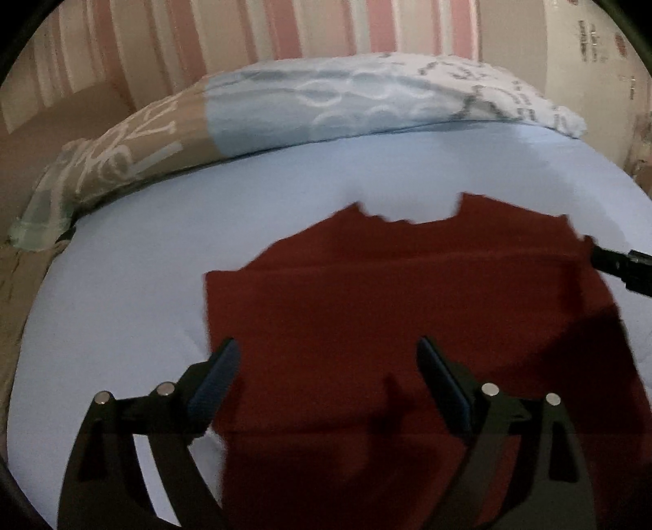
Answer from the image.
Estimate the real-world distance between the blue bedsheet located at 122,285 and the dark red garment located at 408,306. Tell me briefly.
Roughly 356 millimeters.
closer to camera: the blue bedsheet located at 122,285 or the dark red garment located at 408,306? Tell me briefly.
The dark red garment is nearer the lens.
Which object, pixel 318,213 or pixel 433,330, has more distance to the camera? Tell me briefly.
Pixel 318,213 sits farther back.
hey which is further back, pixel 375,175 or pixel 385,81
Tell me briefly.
Pixel 385,81 is the farther one.
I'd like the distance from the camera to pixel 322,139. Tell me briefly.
447 millimeters from the camera.
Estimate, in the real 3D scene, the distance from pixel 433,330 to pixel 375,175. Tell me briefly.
The distance is about 247 millimeters.
